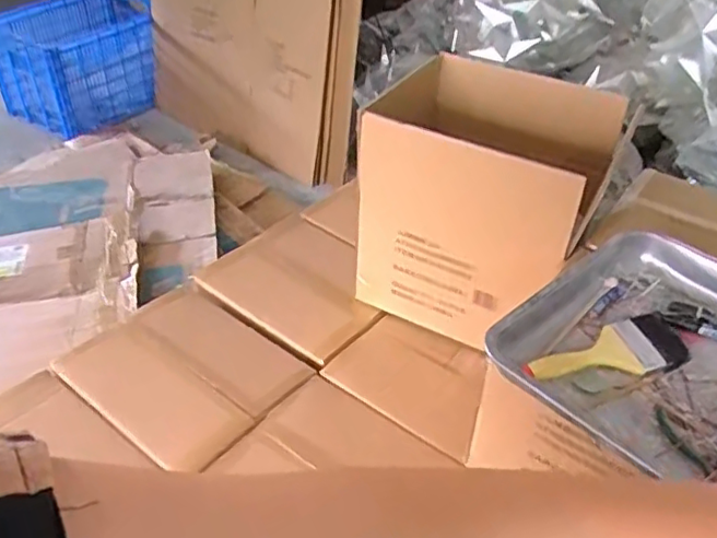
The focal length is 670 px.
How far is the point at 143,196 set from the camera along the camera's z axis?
210.0 centimetres

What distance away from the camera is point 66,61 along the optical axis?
257.7 centimetres

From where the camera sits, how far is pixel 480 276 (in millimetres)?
988

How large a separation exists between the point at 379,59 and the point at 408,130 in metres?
1.879

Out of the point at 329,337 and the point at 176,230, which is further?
the point at 176,230

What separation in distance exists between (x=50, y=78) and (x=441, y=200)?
7.350 feet

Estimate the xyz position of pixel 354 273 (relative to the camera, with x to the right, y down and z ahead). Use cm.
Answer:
(-0.7, 0.8, 115.0)

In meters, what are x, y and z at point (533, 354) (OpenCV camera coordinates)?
(0.193, 0.094, 0.733)

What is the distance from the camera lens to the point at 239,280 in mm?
1163

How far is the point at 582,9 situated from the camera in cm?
223.6

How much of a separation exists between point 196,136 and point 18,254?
1.019 m

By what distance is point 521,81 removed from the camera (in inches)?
40.78

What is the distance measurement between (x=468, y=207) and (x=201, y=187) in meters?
1.385

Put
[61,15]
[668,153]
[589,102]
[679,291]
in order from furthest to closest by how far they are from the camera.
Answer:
1. [61,15]
2. [668,153]
3. [589,102]
4. [679,291]

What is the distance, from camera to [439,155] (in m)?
0.869

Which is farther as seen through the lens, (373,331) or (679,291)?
(373,331)

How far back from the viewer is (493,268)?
96.7 cm

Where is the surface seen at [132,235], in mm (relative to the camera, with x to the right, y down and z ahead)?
(-660, -97, 1947)

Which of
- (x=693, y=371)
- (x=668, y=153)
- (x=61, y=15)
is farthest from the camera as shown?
(x=61, y=15)

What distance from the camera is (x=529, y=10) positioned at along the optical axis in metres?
2.275

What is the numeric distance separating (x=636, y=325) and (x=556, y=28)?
1.895 metres

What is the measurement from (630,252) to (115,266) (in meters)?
1.360

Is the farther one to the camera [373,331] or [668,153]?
[668,153]
